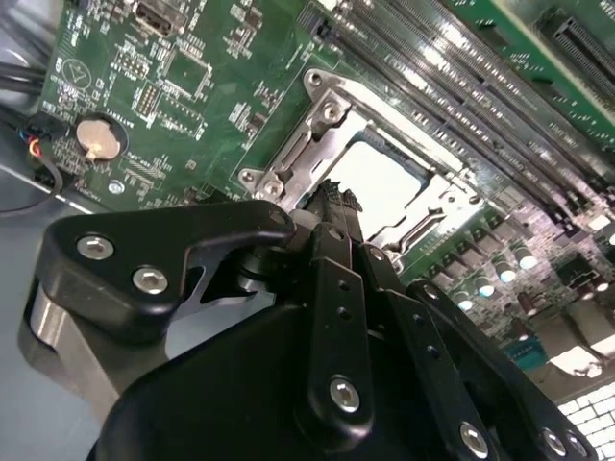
Tell me which of the spot at pixel [602, 118] and the spot at pixel [184, 45] sits nearer to the lens. Tell me briefly.
The spot at pixel [602, 118] sits closer.
Compute the depth of the spot at pixel [275, 261] in camera coordinates. Tell me briefly.
I'd say 10.9 cm.
Distance of the spot at pixel [384, 137] from the lens? Tell me briefly.
I'd say 16.5 cm.
From this vantage point, how far off is the spot at pixel [552, 344]? Tell me briefly.
Roughly 20.7 cm from the viewpoint.
